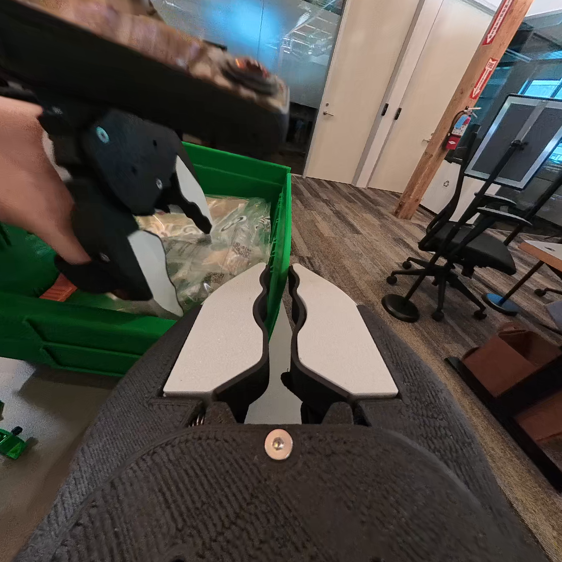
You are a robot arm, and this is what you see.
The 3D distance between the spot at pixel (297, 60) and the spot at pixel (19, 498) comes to 415 centimetres.
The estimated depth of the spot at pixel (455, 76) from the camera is 347 centimetres.
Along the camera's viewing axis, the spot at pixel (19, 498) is 13 centimetres out.
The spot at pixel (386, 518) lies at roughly 4 centimetres from the camera.
